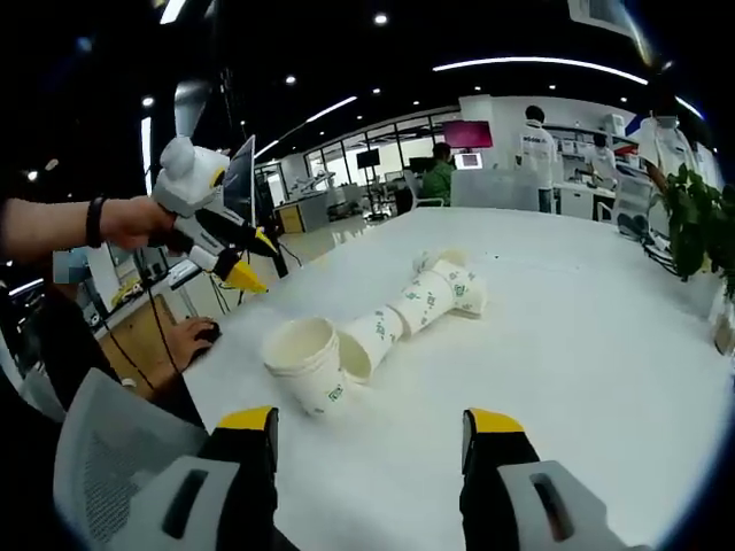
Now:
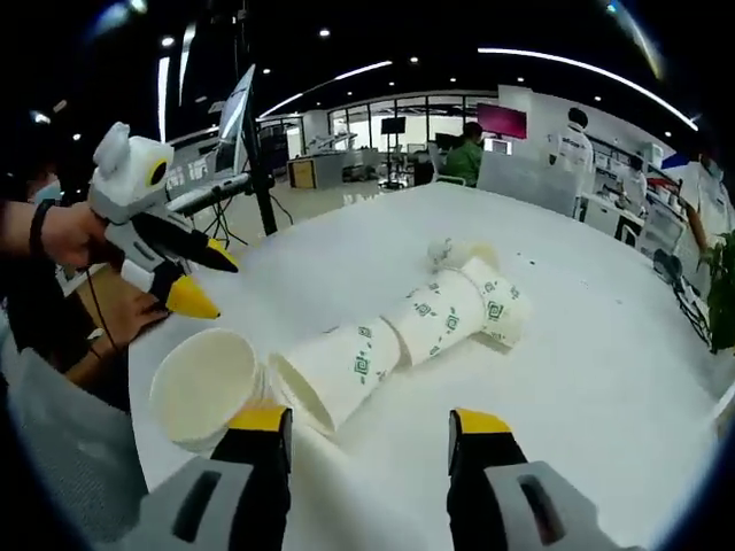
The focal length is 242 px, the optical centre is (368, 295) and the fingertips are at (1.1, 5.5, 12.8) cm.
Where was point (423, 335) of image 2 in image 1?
[414, 312]
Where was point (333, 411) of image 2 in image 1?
[371, 359]
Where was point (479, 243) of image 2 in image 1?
[448, 250]
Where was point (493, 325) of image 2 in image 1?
[461, 300]
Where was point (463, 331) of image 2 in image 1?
[441, 307]
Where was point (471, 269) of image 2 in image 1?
[438, 267]
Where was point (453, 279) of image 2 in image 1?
[428, 275]
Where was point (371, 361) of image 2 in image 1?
[385, 327]
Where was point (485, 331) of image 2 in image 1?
[457, 306]
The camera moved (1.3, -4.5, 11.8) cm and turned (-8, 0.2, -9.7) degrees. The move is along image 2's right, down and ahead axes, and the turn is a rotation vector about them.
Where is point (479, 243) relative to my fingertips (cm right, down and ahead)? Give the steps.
Same point in image 1: (448, 250)
Lens distortion: too large to triangulate
Estimated depth ≈ 27.2 cm
Right of the camera ≈ 13.7 cm
Down from the camera ≈ -6.4 cm
From the fingertips = (right, down, depth) - fingertips = (13.7, -6.4, 27.2) - (1.1, 5.5, 12.8) = (12.6, -11.9, 14.4) cm
If I closed now, would that point be between the fingertips? no
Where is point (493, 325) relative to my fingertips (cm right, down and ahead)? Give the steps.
Same point in image 1: (461, 300)
Lens distortion: small
Corrected for the turn = (461, 300) rotated by (8, -0.2, 9.7) degrees = (461, 282)
Shift in y = 282 - 325 = -43 px
Pixels from centre = 282 - 295 = -13 px
Depth = (focal length × move down - pixels from centre × move ahead) / shift = (242 × (-4.5) - (-13) × 11.8) / (-43) = (-1089 - (-153.4)) / (-43) = -935.6 / (-43) = 21.8 cm
Right of the camera ≈ 12.4 cm
Down from the camera ≈ 3.0 cm
From the fingertips = (right, down, depth) - fingertips = (12.4, 3.0, 21.8) - (1.1, 5.5, 12.8) = (11.3, -2.5, 9.0) cm
If I closed now, would that point be between the fingertips? no
